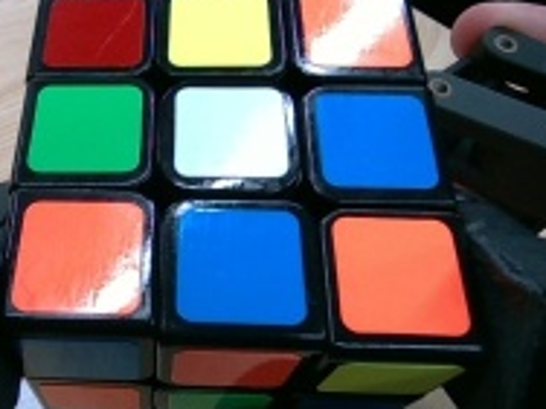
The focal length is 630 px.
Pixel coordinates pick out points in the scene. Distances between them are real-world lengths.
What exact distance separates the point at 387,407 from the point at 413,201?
0.040 m

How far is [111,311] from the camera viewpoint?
0.075m

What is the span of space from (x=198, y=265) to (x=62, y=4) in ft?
0.165

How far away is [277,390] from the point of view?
87 mm

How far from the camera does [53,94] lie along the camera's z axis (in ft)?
0.292

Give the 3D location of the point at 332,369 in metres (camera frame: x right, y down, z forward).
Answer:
(0.007, 0.021, 0.081)

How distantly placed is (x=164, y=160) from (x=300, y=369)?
0.108 feet

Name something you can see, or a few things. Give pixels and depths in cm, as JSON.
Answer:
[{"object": "cube", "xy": [236, 158], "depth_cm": 8.8}]

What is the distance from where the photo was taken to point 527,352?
0.252 ft

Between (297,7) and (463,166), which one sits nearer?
(297,7)

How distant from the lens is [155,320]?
7.6cm

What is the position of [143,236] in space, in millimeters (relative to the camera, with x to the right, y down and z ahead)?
(-17, 4, 80)

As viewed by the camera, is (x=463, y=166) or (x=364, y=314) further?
(x=463, y=166)

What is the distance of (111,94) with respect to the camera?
90mm

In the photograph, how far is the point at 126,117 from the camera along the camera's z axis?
88 mm

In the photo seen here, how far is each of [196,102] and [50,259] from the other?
0.102ft

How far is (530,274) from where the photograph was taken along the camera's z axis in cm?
7.9

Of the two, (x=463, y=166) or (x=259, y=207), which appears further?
(x=463, y=166)
